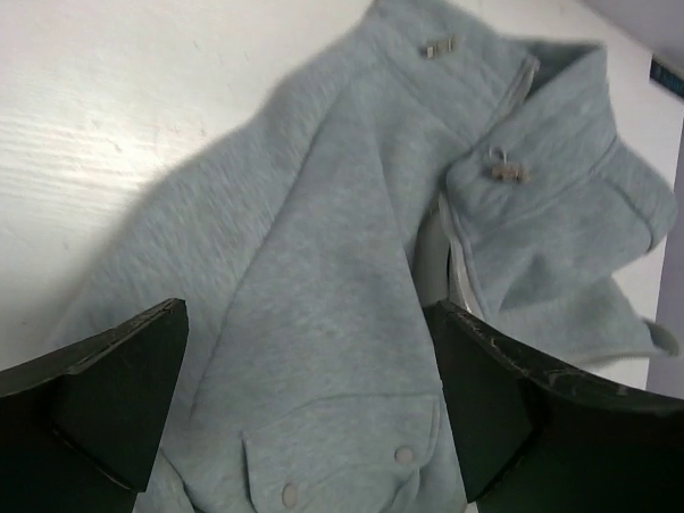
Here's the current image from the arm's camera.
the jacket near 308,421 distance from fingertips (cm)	21.2
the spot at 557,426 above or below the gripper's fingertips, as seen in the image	below
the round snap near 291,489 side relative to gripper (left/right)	left
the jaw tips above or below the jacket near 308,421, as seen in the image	above
